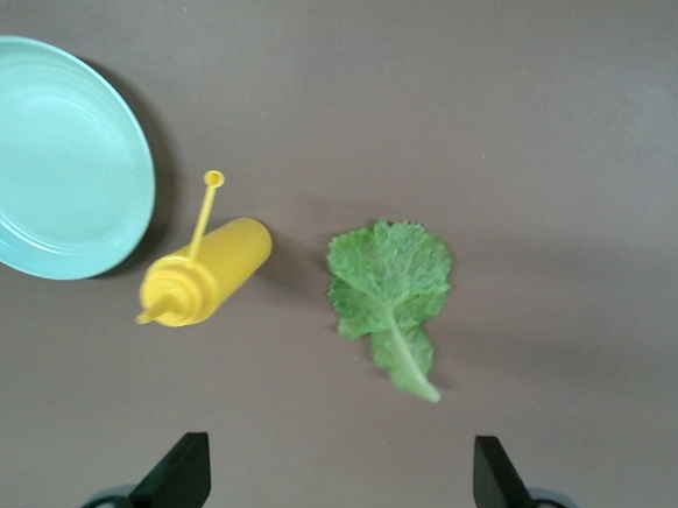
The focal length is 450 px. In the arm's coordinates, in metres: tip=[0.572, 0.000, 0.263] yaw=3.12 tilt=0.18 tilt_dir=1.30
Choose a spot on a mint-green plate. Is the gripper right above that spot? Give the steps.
Mint-green plate: at (57, 163)
Where the gripper would land: (373, 268)
Offset right in the image ≈ -0.280 m
Offset up in the image ≈ 0.094 m
Image right, in the arm's axes = (cos(yaw), sin(yaw)) = (cos(3.12), sin(3.12)) = (-1.000, 0.022)
Image up, in the arm's axes = (-sin(yaw), cos(yaw)) = (-0.022, -1.000)
Move = offset right · image right + offset up · image up = -0.280 · (-1.000, 0.022) + 0.094 · (-0.022, -1.000) = (0.278, -0.100) m
New position = tip + move = (0.572, 0.000) + (0.278, -0.100) = (0.850, -0.100) m
Length of the move = √(0.278² + (-0.100)²) = 0.295 m
Lined up (within 0.02 m)? 0.295 ≥ 0.02, so no
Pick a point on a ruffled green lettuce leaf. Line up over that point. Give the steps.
Ruffled green lettuce leaf: at (389, 287)
Where the gripper would land: (373, 268)
Offset right in the image ≈ 0.014 m
Offset up in the image ≈ -0.016 m
Image right, in the arm's axes = (cos(yaw), sin(yaw)) = (cos(3.12), sin(3.12)) = (-1.000, 0.022)
Image up, in the arm's axes = (-sin(yaw), cos(yaw)) = (-0.022, -1.000)
Move = offset right · image right + offset up · image up = 0.014 · (-1.000, 0.022) + (-0.016) · (-0.022, -1.000) = (-0.014, 0.016) m
New position = tip + move = (0.572, 0.000) + (-0.014, 0.016) = (0.558, 0.016) m
Length of the move = √((-0.014)² + 0.016²) = 0.021 m
Lined up before moving (within 0.02 m)? 0.021 ≥ 0.02, so no
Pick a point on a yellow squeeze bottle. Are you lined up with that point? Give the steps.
Yellow squeeze bottle: at (205, 274)
Where the gripper would land: (373, 268)
Offset right in the image ≈ -0.101 m
Offset up in the image ≈ 0.029 m
Image right, in the arm's axes = (cos(yaw), sin(yaw)) = (cos(3.12), sin(3.12)) = (-1.000, 0.022)
Image up, in the arm's axes = (-sin(yaw), cos(yaw)) = (-0.022, -1.000)
Move = offset right · image right + offset up · image up = -0.101 · (-1.000, 0.022) + 0.029 · (-0.022, -1.000) = (0.100, -0.031) m
New position = tip + move = (0.572, 0.000) + (0.100, -0.031) = (0.672, -0.031) m
Length of the move = √(0.100² + (-0.031)²) = 0.105 m
Lined up (within 0.02 m)? 0.105 ≥ 0.02, so no
